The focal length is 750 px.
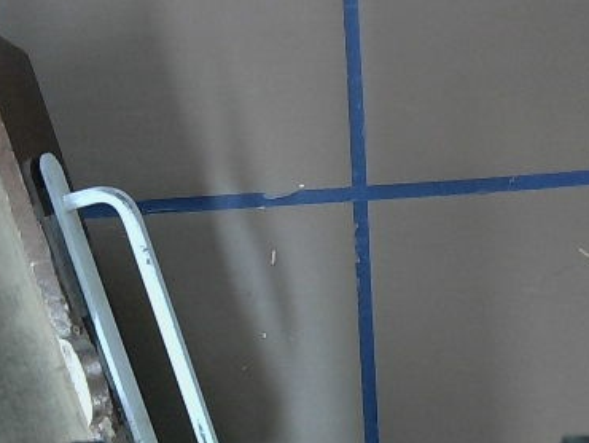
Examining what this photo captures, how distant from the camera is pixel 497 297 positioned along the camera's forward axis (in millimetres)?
492

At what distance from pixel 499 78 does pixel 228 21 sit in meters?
0.175

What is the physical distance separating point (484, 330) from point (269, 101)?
20.6 centimetres

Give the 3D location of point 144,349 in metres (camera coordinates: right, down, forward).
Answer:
(-0.102, 0.087, 0.497)

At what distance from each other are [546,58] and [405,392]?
0.234m

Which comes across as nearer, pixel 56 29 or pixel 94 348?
pixel 94 348

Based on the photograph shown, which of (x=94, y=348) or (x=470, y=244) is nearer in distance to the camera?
(x=94, y=348)

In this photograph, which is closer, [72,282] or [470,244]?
[72,282]

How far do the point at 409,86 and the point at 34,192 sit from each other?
25.8 cm

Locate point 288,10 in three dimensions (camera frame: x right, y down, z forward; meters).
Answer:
(-0.004, -0.133, 0.481)

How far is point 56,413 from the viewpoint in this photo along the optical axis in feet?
1.232

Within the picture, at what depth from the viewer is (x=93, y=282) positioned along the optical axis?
1.114 feet

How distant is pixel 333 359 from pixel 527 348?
5.08 inches

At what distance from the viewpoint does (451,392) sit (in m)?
0.497

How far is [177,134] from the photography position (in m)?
0.487

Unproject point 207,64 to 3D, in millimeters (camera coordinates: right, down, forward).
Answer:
(-56, -100, 484)

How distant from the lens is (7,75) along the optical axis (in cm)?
33.1

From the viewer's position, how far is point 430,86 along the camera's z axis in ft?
1.587

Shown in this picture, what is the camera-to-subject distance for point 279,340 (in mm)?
496

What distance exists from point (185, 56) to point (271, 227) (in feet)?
0.400

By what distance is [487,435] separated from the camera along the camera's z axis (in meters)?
0.499
